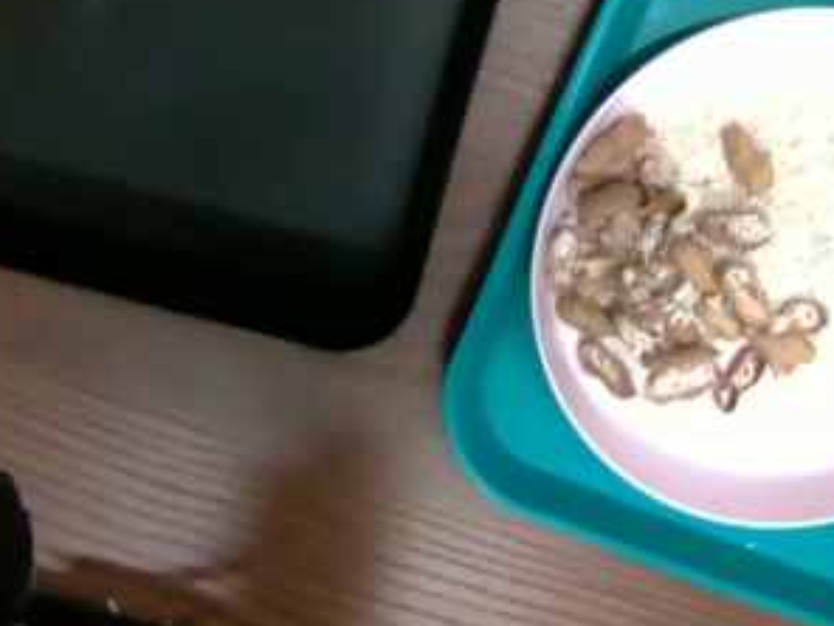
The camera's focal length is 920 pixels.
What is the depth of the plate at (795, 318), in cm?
33.9
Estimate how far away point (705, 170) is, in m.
0.320
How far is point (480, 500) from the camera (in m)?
0.350
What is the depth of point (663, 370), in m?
0.330
